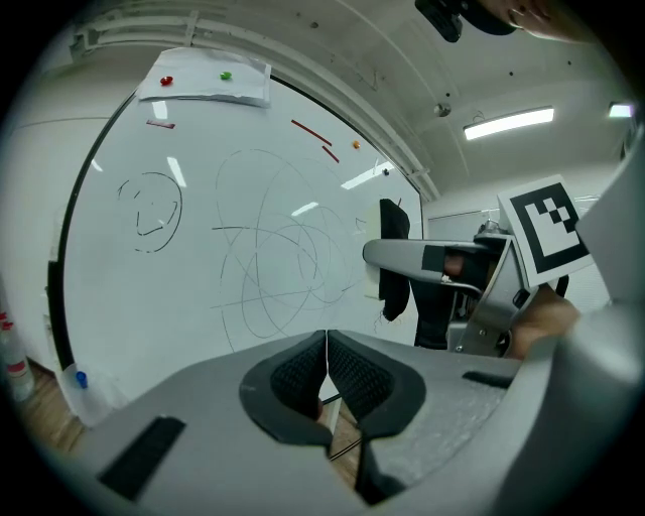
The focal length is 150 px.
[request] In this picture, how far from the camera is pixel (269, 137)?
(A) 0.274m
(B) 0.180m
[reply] A
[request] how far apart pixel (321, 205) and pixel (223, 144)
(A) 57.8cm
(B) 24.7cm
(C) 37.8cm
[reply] B
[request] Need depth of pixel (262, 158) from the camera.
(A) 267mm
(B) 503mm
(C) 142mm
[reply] A
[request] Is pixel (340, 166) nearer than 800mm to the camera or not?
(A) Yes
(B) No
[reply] A
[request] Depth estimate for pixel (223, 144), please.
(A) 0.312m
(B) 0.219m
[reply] B
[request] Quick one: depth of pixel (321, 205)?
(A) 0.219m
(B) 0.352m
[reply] B
